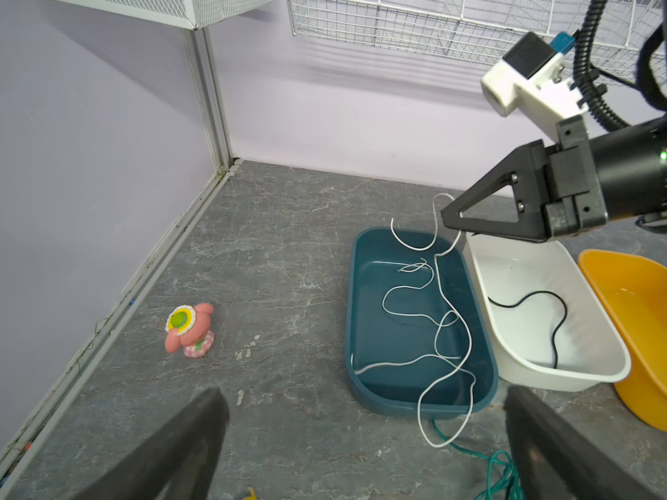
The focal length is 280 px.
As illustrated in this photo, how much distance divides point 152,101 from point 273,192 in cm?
23.2

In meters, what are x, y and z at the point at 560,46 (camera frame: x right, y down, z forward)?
(0.164, -0.137, 0.185)

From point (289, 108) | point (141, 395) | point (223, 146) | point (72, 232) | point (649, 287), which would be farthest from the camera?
point (223, 146)

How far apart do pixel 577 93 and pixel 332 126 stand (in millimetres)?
502

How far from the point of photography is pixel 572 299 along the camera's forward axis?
38.5cm

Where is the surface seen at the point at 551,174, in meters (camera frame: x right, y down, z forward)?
(0.141, -0.045, 0.168)

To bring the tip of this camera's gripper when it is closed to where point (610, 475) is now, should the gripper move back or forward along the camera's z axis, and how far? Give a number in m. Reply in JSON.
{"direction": "back", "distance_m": 0.039}

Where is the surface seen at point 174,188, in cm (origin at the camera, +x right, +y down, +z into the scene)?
(-29.2, -10.8, 55.2)

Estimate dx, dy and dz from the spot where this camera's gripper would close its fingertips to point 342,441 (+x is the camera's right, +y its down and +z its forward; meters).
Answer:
(0.003, 0.138, 0.204)

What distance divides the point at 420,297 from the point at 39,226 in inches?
18.26

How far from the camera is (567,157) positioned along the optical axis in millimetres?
159

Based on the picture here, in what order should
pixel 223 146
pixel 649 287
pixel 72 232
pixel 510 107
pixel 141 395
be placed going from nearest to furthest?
pixel 510 107 → pixel 141 395 → pixel 72 232 → pixel 649 287 → pixel 223 146

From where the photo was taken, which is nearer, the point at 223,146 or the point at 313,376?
the point at 313,376

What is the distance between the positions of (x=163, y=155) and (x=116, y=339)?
11.64 inches

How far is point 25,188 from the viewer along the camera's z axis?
12.36 inches

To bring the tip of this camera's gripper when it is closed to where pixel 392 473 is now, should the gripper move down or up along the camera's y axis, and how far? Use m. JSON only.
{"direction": "down", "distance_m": 0.159}

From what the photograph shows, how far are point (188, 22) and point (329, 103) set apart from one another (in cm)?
35.6

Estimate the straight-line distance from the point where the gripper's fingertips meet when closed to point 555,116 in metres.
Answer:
0.226

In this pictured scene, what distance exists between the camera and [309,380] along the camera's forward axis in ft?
1.117

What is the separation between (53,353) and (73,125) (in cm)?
25.1

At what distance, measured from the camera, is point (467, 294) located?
36.0cm

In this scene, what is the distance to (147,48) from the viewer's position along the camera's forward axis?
1.486 ft

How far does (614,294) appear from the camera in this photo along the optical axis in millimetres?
440

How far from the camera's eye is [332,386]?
336 mm

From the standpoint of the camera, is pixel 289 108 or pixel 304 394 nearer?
pixel 304 394

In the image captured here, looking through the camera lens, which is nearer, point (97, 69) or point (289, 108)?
point (97, 69)

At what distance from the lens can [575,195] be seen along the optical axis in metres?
0.156
